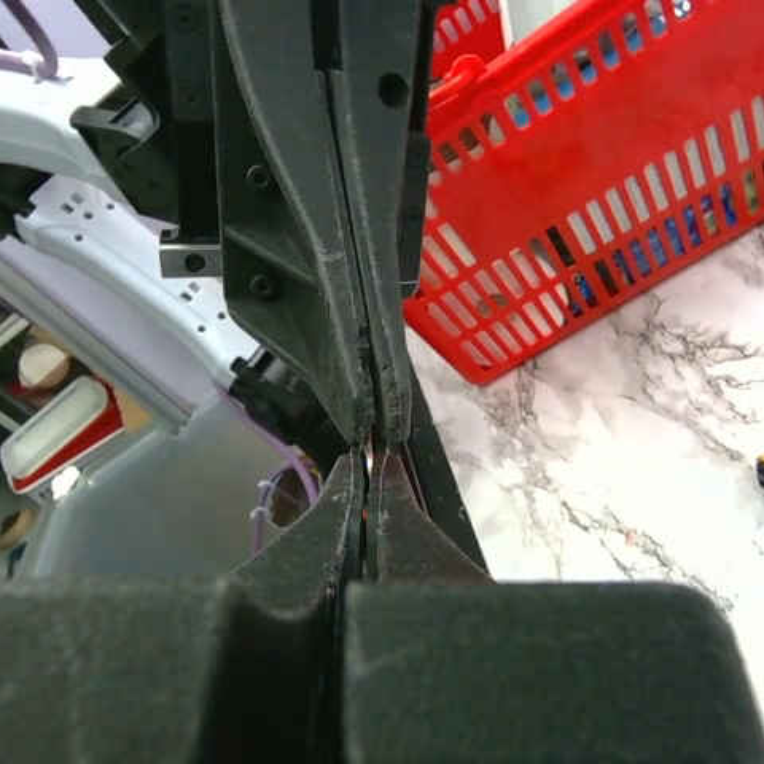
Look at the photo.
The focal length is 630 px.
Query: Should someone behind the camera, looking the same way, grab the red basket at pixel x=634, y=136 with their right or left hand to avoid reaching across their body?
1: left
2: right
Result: 2
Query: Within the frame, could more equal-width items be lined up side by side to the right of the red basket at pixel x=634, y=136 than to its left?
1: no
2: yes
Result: 1
